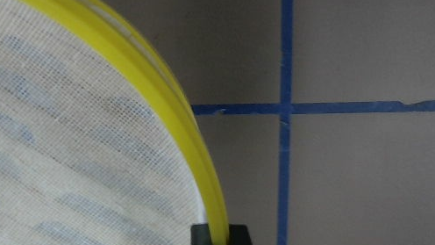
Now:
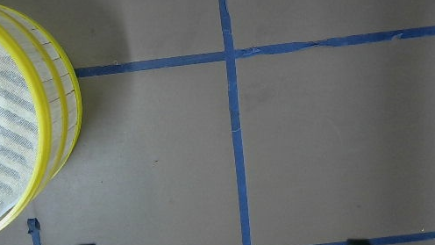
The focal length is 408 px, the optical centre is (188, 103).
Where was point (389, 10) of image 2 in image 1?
[211, 81]
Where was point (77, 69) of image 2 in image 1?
out of view
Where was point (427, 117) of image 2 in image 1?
[256, 204]
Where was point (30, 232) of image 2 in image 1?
out of view
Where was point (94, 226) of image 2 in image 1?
out of view
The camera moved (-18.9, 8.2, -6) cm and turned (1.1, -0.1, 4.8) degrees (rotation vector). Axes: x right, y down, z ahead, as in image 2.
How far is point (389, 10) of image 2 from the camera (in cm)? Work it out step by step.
Match in image 1: (211, 81)
Lens distortion: small
Without the rotation = (211, 81) rotated by (-1.1, 0.1, -4.8) degrees = (210, 87)
Parallax in x = 210 − 389 = -179 px
Pixels from centre = 210 − 188 = 22 px
Depth = (focal length × move right − pixels from centre × move ahead) / parallax = (408 × (-18.9) − 22 × (-6)) / (-179) = (-7711.2 − (-132)) / (-179) = -7579.2 / (-179) = 42.3 cm
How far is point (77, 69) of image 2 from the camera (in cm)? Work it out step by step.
Match in image 1: out of view, so can't triangulate
Depth by eye ≈ 44.0 cm
